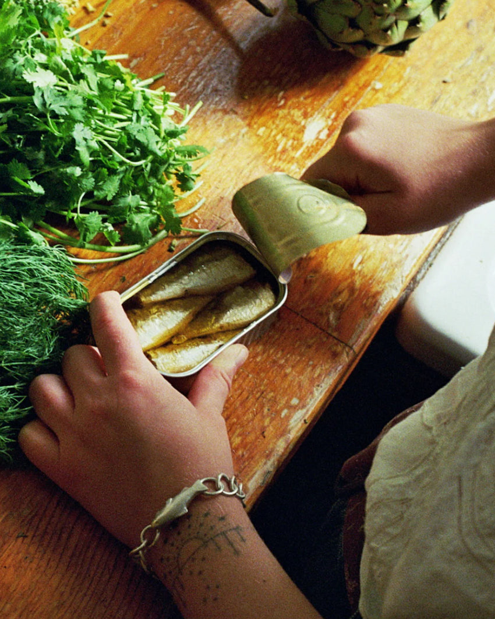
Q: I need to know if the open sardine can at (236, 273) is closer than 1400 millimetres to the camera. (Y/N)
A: Y
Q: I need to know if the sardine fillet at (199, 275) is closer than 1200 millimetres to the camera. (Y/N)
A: Y
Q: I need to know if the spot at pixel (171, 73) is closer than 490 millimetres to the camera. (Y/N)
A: N
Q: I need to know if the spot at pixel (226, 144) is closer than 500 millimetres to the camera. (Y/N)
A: N
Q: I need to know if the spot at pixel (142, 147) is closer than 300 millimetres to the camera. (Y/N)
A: N
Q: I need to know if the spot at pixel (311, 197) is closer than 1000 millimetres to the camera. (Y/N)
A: Y
